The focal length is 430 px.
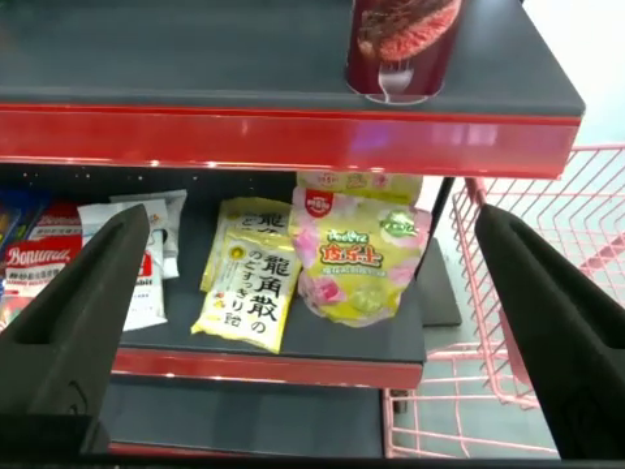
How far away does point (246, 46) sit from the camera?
31.9cm

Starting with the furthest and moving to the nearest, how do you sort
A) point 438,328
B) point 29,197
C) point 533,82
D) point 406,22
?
point 438,328 > point 29,197 > point 533,82 > point 406,22

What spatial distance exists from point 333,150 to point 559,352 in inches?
8.32

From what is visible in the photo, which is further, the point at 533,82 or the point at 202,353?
the point at 202,353

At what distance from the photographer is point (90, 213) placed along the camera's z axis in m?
0.66

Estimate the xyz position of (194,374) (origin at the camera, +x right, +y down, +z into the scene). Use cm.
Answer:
(-17.6, 20.8, 61.9)

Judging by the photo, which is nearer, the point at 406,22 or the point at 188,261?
the point at 406,22

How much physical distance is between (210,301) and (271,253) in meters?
0.12

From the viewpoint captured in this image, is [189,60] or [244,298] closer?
[189,60]

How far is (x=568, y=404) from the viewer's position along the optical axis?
9.0cm

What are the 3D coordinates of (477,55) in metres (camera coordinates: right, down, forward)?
(0.114, -0.125, 0.308)

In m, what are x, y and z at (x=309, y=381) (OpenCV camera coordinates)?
(-0.007, 0.213, 0.621)

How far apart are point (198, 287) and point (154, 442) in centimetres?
46.4

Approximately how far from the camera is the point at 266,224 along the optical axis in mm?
716

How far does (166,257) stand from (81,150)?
1.280 feet

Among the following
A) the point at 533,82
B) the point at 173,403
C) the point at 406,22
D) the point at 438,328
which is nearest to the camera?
the point at 406,22

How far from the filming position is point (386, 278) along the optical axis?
561 mm

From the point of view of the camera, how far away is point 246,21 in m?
0.35

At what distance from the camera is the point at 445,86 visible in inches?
11.10

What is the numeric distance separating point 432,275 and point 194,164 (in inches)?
41.54

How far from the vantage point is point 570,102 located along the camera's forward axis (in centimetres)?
27.9

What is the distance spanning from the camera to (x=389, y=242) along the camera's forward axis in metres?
0.53

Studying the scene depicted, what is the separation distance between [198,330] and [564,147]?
493mm
